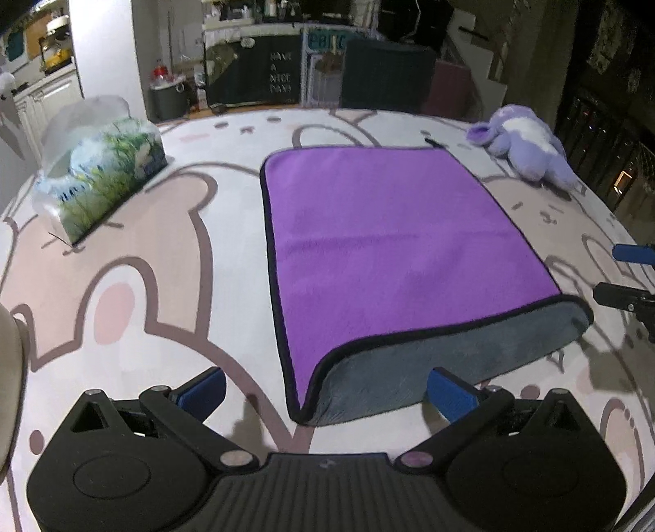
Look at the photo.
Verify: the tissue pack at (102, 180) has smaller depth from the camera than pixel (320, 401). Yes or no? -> No
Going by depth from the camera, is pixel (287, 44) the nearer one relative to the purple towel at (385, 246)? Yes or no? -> No
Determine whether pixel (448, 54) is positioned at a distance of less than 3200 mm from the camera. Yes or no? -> Yes
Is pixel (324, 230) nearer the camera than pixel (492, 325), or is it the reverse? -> pixel (492, 325)
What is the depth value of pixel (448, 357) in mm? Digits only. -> 193
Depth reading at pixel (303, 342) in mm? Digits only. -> 210
